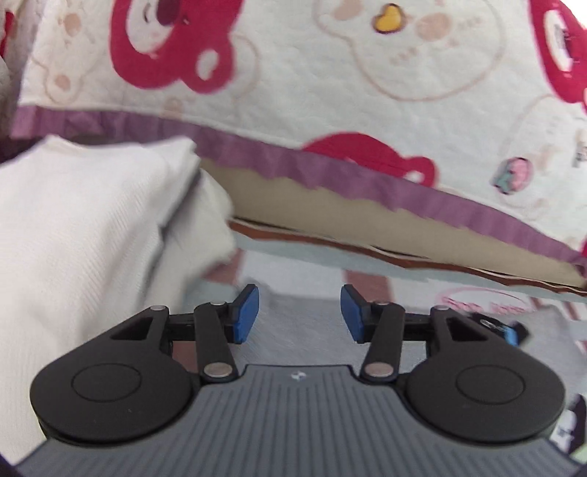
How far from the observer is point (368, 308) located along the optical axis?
0.102m

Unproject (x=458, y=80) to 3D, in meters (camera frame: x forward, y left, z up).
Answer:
(0.261, -0.199, 0.190)

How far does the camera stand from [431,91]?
0.275m

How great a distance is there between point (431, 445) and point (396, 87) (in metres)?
0.334

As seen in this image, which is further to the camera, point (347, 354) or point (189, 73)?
point (189, 73)

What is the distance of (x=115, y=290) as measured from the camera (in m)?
0.113

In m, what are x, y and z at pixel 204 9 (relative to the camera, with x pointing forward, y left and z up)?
(0.234, 0.112, 0.268)

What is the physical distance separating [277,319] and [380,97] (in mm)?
268

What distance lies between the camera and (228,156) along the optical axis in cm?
33.7

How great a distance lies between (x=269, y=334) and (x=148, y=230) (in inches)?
5.28

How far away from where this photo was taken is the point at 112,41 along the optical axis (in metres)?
0.243

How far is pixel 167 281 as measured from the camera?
0.194 meters

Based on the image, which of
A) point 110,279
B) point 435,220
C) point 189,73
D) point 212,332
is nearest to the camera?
point 212,332

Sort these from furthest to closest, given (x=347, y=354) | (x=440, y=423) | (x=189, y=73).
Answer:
1. (x=189, y=73)
2. (x=347, y=354)
3. (x=440, y=423)

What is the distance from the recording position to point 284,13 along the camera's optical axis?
0.239 m

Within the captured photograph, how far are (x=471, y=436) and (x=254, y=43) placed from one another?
1.154 feet

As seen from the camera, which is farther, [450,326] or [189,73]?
[189,73]

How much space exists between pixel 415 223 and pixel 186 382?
384mm

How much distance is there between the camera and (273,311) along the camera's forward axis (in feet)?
0.805

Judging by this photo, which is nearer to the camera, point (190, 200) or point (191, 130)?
point (190, 200)

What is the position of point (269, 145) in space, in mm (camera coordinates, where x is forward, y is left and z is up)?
(327, 35, 107)

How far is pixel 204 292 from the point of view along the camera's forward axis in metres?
0.246

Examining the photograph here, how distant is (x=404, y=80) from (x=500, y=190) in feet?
0.739
